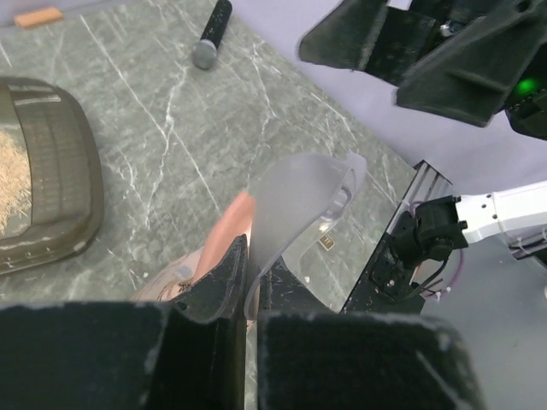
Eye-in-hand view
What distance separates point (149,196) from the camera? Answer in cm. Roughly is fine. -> 50 cm
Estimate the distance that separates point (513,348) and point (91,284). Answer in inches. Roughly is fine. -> 29 in
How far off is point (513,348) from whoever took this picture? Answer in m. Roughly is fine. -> 0.64 m
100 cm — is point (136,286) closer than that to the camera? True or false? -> true
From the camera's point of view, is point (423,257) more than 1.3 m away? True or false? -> false
